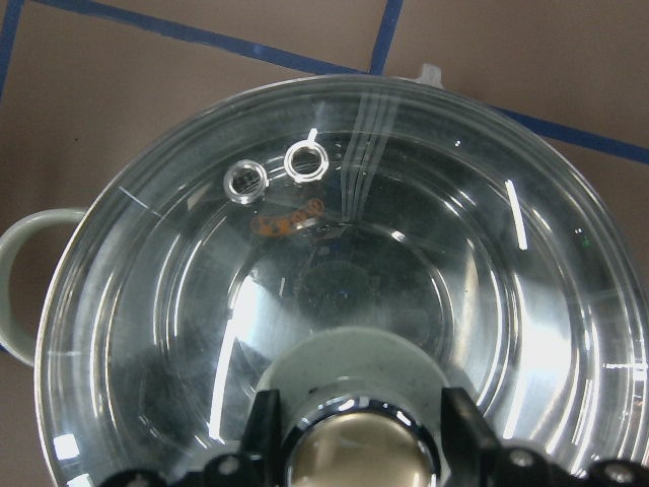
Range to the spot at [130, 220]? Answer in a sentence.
The camera is 19 cm from the spot at [130, 220].
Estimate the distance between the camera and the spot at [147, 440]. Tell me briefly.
Estimated at 21 cm.
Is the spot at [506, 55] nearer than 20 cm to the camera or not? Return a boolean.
False
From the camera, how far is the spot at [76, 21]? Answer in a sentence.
It's roughly 31 cm from the lens.
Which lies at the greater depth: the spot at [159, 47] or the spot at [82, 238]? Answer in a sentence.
The spot at [159, 47], it's more distant.
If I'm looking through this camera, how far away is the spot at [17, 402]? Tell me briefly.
33 cm or so.
